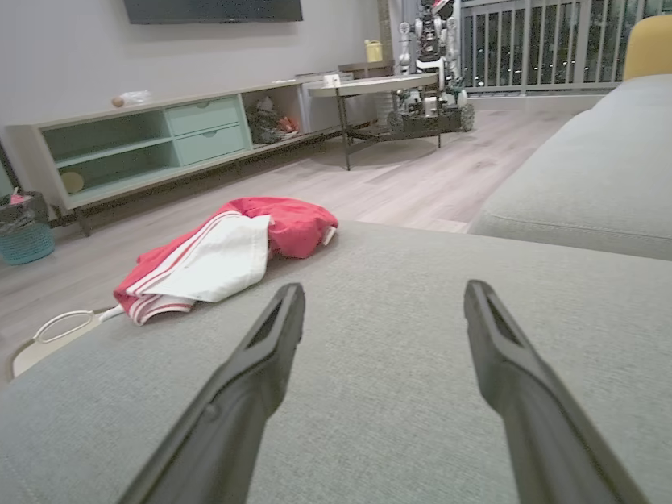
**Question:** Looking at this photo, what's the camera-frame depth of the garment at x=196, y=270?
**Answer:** around 0.434 metres

